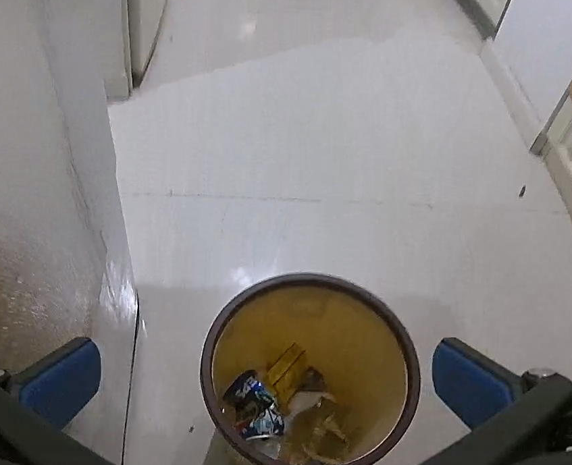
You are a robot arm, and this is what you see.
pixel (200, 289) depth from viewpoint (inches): 34.6
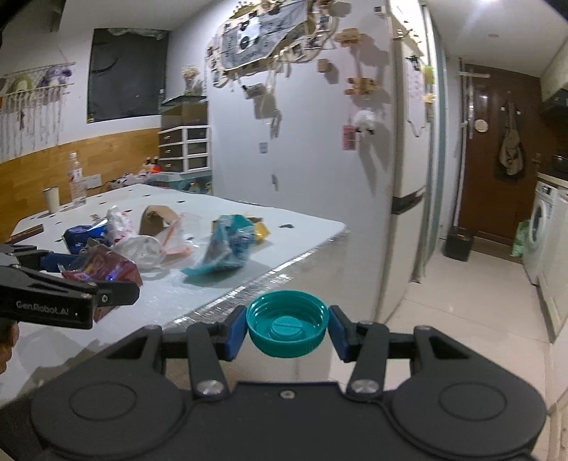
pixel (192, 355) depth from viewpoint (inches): 2.9
